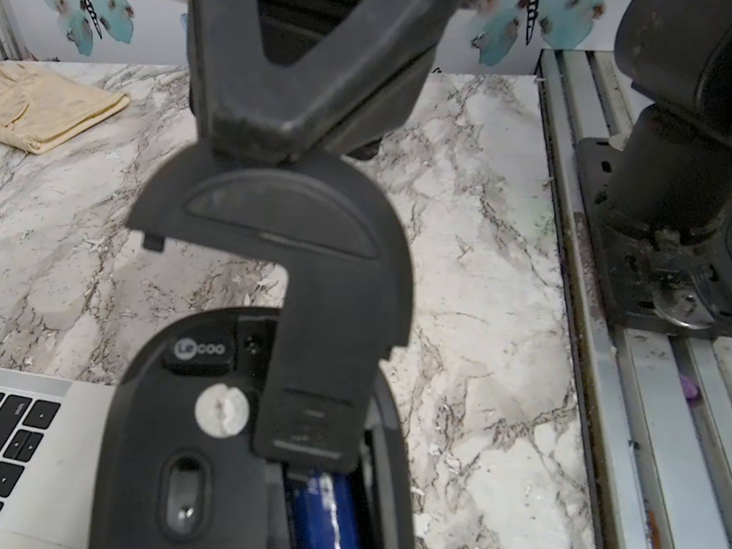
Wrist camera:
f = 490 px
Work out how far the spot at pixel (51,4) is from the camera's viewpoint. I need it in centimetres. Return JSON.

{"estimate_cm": 65.0}

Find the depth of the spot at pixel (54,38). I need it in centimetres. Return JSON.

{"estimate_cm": 67.3}

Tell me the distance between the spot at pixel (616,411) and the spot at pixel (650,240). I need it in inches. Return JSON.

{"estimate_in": 5.2}

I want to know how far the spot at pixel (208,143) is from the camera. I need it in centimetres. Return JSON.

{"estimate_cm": 7.3}

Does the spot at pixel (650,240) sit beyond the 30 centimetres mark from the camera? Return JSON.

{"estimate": true}

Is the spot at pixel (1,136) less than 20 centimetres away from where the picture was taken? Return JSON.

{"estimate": false}

